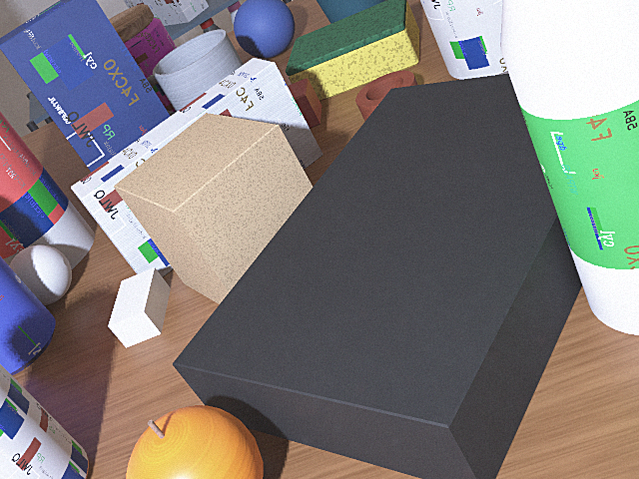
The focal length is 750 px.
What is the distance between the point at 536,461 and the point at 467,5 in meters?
0.34

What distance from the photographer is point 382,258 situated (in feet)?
1.23

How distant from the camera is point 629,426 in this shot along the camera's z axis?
301 millimetres

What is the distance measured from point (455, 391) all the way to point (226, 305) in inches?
6.13

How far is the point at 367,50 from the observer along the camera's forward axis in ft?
2.11

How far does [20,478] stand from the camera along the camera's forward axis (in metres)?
0.38

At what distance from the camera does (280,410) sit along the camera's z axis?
353 millimetres

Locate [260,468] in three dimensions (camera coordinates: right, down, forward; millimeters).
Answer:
(-27, 103, 338)

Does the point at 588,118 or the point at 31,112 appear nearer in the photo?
the point at 588,118

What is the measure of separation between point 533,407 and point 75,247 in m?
0.44

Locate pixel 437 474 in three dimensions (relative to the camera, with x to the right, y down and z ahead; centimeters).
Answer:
(4.9, 9.7, 31.2)

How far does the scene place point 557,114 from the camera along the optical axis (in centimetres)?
27.5

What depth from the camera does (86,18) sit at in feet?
2.08

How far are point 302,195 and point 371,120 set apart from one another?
74mm

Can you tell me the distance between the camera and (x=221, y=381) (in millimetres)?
367

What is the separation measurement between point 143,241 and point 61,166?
0.38 m

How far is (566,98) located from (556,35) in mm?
23

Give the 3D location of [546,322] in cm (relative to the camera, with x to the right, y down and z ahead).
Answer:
(10.1, 3.7, 34.0)

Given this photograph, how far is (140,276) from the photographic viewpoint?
0.53 m
